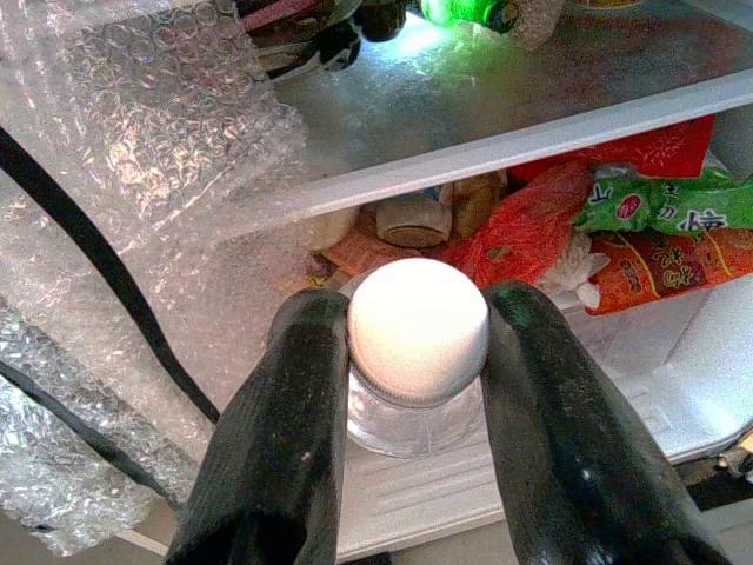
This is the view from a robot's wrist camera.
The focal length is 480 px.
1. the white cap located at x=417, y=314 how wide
2.6 centimetres.
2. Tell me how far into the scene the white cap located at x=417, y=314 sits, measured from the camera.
8.8 centimetres.
